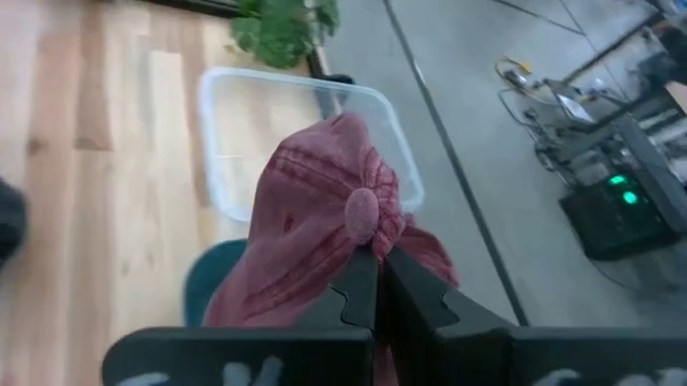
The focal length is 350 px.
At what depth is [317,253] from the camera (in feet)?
0.351

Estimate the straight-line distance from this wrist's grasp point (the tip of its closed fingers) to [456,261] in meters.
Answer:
1.865

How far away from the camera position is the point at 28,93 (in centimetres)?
42.3

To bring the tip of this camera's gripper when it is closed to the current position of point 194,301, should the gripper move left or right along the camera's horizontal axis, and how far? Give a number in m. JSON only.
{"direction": "left", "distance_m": 0.141}

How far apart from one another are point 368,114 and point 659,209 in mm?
2491

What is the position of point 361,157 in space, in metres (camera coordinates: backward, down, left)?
(-0.106, -0.012, -0.005)

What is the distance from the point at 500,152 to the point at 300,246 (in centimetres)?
266.5

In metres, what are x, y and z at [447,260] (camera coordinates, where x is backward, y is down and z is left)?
(-0.362, 0.068, -0.107)

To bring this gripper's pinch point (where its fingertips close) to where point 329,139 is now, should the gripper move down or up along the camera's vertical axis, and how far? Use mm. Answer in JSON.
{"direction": "up", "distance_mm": 36}

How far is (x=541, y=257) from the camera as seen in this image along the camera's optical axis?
217.5 centimetres

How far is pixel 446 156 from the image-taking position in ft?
7.223

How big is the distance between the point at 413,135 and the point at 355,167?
6.943 feet

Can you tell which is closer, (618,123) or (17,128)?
(17,128)

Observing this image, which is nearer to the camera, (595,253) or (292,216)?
(292,216)

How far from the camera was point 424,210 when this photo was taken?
6.249ft

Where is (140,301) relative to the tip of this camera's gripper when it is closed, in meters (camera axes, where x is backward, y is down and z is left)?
(-0.272, 0.100, 0.236)

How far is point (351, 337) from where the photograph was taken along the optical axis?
0.115 feet

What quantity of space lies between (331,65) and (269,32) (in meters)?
0.163

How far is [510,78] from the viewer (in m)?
3.002

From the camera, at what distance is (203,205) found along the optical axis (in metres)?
0.462

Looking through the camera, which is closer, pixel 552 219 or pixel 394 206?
pixel 394 206

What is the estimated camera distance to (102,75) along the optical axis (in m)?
0.476

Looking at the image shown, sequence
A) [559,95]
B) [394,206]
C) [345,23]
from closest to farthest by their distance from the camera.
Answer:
[394,206], [345,23], [559,95]

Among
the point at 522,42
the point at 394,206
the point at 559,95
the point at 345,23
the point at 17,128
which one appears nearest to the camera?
the point at 394,206

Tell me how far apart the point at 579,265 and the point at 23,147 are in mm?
2783

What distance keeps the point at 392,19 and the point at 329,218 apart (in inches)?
113.26

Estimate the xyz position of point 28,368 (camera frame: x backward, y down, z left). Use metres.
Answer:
(-0.320, 0.161, 0.293)
